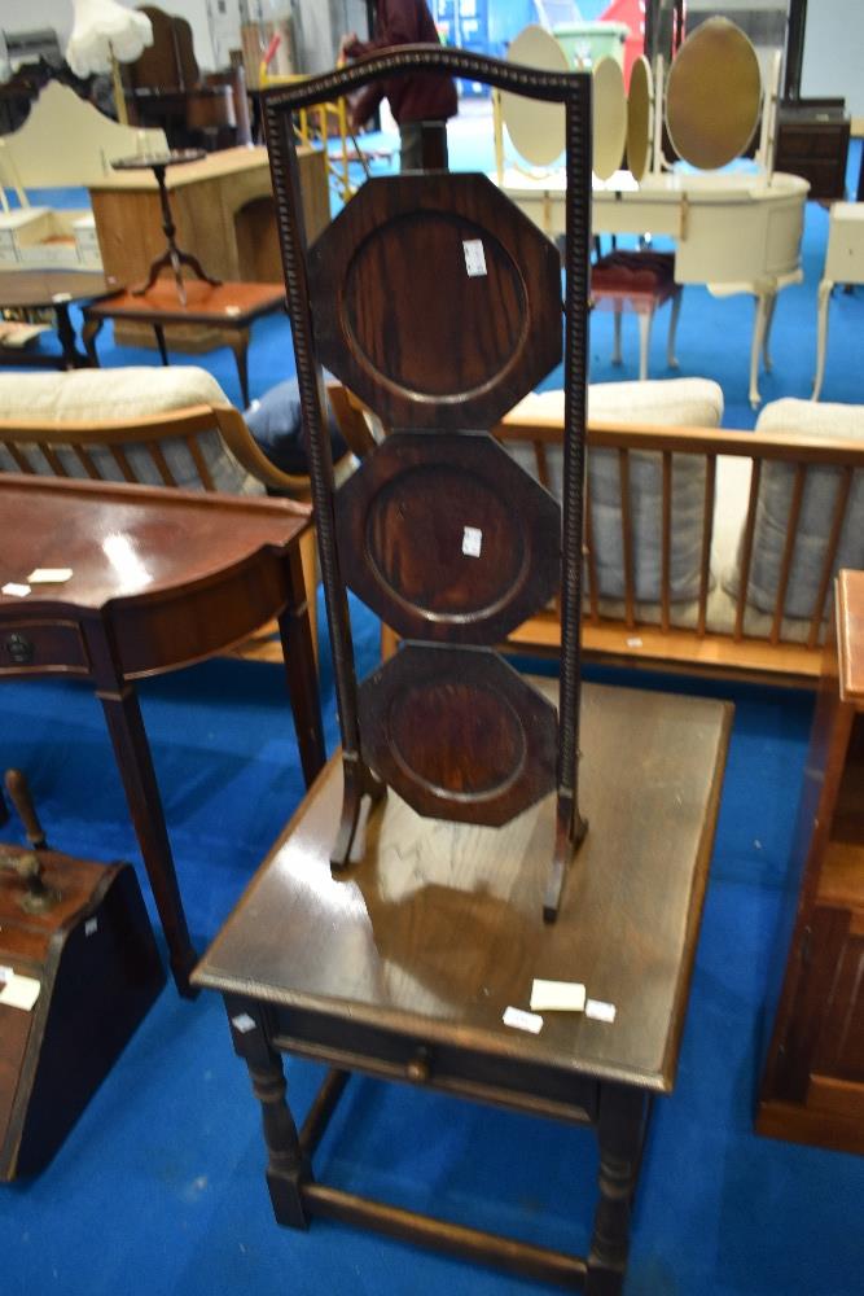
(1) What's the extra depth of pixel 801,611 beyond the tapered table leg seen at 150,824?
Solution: Around 1.4 ft
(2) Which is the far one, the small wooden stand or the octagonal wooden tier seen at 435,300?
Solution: The small wooden stand
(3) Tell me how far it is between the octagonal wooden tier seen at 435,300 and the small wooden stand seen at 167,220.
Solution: Around 10.8 ft
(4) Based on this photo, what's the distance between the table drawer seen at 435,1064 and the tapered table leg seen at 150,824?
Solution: Around 2.2 ft
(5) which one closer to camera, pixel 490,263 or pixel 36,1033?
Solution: Pixel 490,263
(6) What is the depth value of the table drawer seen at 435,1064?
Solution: Around 5.8 ft
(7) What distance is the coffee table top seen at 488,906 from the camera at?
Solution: Around 6.1 ft
